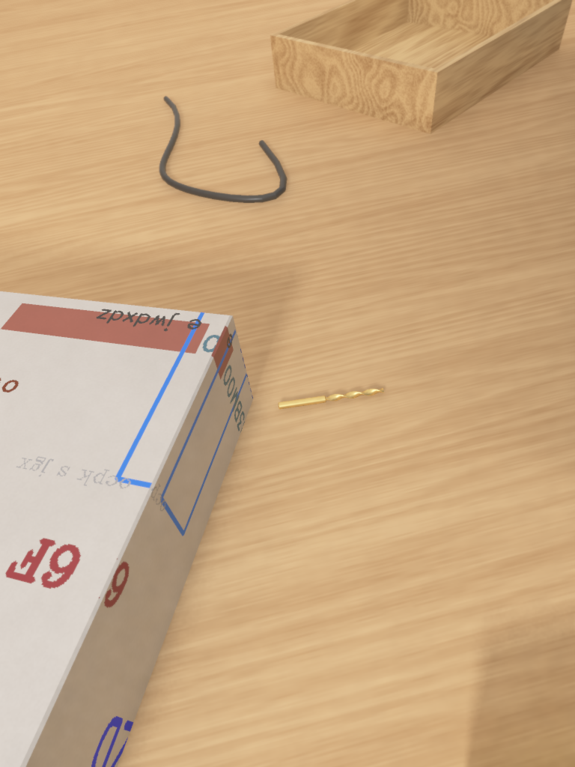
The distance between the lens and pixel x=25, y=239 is 348 millimetres.
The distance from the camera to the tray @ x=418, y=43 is 500 millimetres.
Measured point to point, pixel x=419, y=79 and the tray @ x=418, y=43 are 180 millimetres apart.
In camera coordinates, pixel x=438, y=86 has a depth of 362 millimetres.
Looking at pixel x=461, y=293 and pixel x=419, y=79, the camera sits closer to pixel x=461, y=293.
